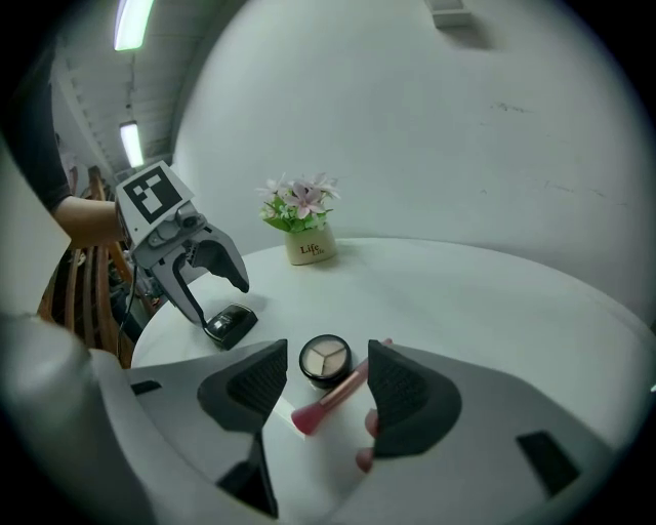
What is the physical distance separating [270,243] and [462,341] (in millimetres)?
839

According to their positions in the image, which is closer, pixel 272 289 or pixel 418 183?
pixel 272 289

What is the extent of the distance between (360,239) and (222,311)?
374 millimetres

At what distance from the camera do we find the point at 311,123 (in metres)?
0.367

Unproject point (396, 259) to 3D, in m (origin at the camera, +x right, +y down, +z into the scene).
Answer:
(0.136, -0.012, 0.300)

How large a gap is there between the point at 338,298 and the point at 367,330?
7.2cm

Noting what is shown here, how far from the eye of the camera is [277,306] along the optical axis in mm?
238

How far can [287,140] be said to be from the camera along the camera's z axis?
44.0cm

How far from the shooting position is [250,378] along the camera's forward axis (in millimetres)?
60

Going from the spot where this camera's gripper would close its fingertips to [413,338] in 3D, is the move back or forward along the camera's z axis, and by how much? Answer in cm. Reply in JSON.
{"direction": "forward", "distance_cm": 3.9}

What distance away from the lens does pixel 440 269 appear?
0.797 ft

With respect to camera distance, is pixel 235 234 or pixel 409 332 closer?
pixel 409 332

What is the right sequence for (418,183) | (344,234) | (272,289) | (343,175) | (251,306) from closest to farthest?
(251,306) → (272,289) → (418,183) → (343,175) → (344,234)

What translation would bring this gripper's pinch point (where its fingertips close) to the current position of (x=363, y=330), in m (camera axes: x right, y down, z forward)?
(0.047, 0.022, 0.064)

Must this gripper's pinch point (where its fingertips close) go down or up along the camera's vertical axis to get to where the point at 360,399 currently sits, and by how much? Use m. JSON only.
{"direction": "down", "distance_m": 0.059}

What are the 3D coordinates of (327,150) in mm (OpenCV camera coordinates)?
(-5, -336, 389)

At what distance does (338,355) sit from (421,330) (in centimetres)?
9.7

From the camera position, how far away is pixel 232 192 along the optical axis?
2.620 ft

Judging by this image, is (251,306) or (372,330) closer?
(372,330)

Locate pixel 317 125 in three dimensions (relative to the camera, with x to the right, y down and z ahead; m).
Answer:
(-0.035, -0.411, 0.362)

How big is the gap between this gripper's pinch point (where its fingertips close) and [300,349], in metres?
0.073

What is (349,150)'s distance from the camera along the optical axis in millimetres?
358

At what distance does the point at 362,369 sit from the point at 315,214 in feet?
0.779

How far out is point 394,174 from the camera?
33.0 cm

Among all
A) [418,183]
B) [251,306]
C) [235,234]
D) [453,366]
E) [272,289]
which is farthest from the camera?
[235,234]

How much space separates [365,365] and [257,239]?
0.894m

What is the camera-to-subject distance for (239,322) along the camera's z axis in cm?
18.6
